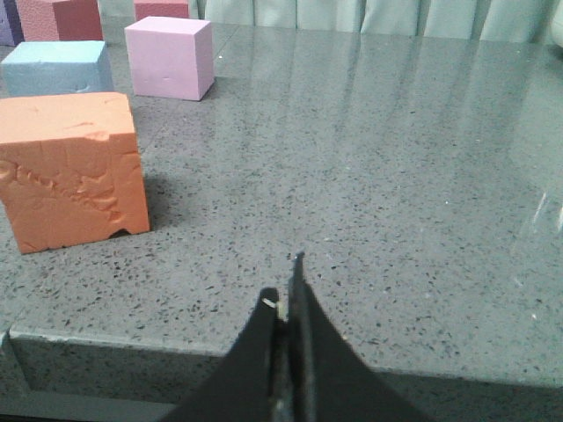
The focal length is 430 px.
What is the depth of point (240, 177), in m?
0.291
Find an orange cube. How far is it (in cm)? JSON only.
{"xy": [73, 189], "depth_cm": 20.8}
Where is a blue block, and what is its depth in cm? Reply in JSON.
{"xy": [41, 68], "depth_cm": 29.3}
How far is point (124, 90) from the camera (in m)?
0.419
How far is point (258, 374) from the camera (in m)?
0.074
